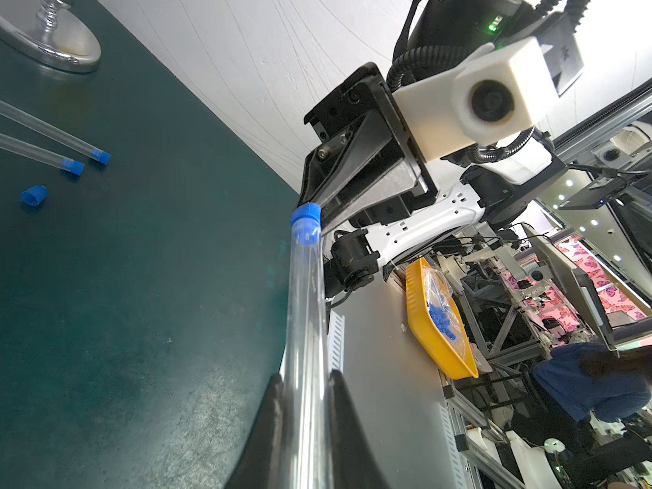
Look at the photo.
> Estimate the real-world distance between point column 202, row 55 and point column 521, row 48. (in millimetres) Reply in plain English.
Straight-line distance, point column 202, row 55 to point column 521, row 48: 709 millimeters.
> Estimate the real-world distance between point column 580, row 168 and point column 554, row 93. (in millimetres) Reply in plain English.
Straight-line distance, point column 580, row 168 to point column 554, row 93: 572 millimeters.
> Estimate the real-world distance between the loose stopper at column 34, row 195 and point column 168, row 260. (in millimetres) Reply in plain English.
Straight-line distance, the loose stopper at column 34, row 195 to point column 168, row 260: 152 millimeters.
> Estimate the real-world distance between point column 298, row 425 and point column 237, row 150. (in millimetres) Reply in plain English.
Straight-line distance, point column 298, row 425 to point column 237, row 150: 647 millimeters.
> Camera-wise, point column 521, row 48 or the loose stopper at column 34, row 195, which is closer? Use a full sentence.
Of point column 521, row 48 and the loose stopper at column 34, row 195, the lower depth value goes to point column 521, row 48.
> Estimate depth: point column 580, row 168. (in millimetres) Use a full sentence.
In this image, the depth of point column 580, row 168 is roughly 570 millimeters.
> For my depth test, please say which of point column 168, row 260 and point column 554, row 93 is the farther object. Use a full sentence.
Of point column 168, row 260 and point column 554, row 93, the one with the larger depth is point column 168, row 260.
> Report the depth value at point column 202, row 55. (in millimetres) Use a full sentence.
Point column 202, row 55 is at a depth of 619 millimeters.
